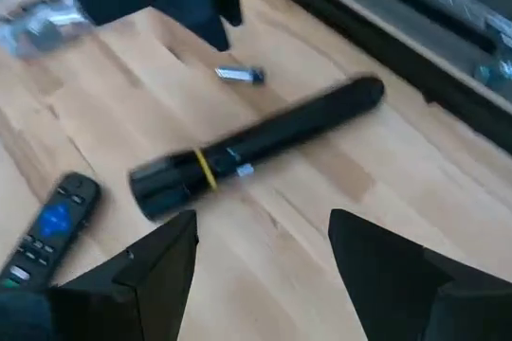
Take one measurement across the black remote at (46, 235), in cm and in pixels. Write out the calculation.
True size ≈ 3.8 cm
Opposite edges: (31, 225), (67, 249)
Size in pixels = √((67 − 31)² + (249 − 225)²) = 43 px
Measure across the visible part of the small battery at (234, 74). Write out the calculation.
True size ≈ 4.7 cm
Opposite edges: (217, 74), (263, 76)
Size in pixels = √((263 − 217)² + (76 − 74)²) = 46 px
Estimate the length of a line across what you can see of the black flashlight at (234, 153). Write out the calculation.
True size ≈ 23.1 cm
Opposite edges: (135, 197), (384, 88)
Size in pixels = √((384 − 135)² + (197 − 88)²) = 272 px
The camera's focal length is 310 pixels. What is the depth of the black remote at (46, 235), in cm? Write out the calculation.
Distance from the camera = focal length × true size ÷ size in pixels = 310 × 3.8 ÷ 43 = 27.4 cm
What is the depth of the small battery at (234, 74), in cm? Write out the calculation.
Distance from the camera = focal length × true size ÷ size in pixels = 310 × 4.7 ÷ 46 = 31.7 cm
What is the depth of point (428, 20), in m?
0.308
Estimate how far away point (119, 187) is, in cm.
28.7
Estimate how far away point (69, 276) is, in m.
0.263
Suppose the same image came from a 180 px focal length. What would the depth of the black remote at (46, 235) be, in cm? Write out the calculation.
Distance from the camera = focal length × true size ÷ size in pixels = 180 × 3.8 ÷ 43 = 15.9 cm
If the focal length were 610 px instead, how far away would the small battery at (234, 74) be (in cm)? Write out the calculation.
Distance from the camera = focal length × true size ÷ size in pixels = 610 × 4.7 ÷ 46 = 62.3 cm
